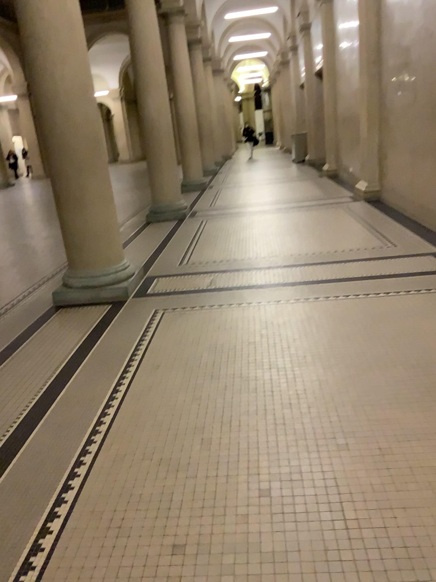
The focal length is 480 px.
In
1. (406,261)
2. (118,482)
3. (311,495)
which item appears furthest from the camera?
(406,261)

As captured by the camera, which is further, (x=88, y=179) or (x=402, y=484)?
(x=88, y=179)

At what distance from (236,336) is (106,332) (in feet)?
3.37

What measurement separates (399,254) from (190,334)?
2520mm

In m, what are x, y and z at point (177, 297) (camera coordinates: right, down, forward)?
(-0.36, 0.12, 4.32)

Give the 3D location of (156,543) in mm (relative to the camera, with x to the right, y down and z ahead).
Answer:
(-218, 932, 1742)

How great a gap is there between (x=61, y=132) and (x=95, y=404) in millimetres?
2588

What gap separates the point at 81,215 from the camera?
4.41 m

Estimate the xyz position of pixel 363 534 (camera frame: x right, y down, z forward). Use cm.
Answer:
(51, 87, 168)

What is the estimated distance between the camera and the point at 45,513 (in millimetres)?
1928

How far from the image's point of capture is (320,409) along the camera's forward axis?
2.43 metres

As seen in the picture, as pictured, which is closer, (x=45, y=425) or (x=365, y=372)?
(x=45, y=425)

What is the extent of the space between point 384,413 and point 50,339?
99.2 inches

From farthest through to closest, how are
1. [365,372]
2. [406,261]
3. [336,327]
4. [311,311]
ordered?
1. [406,261]
2. [311,311]
3. [336,327]
4. [365,372]

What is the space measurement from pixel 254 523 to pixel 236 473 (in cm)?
29

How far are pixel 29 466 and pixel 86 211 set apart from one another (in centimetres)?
265

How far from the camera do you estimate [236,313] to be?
150 inches

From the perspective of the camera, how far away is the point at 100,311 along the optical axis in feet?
13.8

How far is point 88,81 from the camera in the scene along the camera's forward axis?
4.17 m

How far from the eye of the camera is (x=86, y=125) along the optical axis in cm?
421

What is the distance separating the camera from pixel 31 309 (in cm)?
441

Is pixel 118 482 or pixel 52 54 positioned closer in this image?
pixel 118 482

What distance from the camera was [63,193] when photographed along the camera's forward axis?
4418mm
